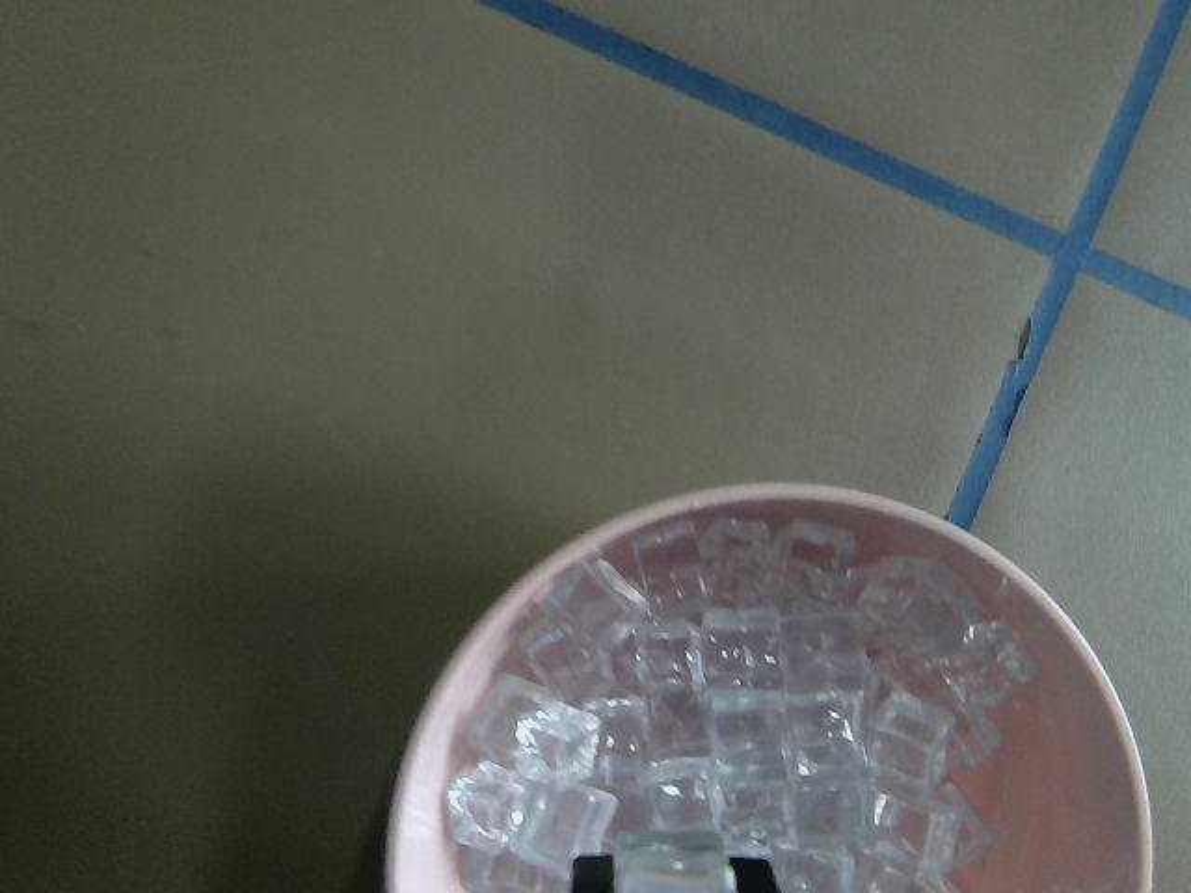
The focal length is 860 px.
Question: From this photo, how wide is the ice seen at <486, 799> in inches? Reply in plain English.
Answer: Somewhere near 0.9 inches.

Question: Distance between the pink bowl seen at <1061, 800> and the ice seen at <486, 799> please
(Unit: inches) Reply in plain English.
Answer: About 6.8 inches.

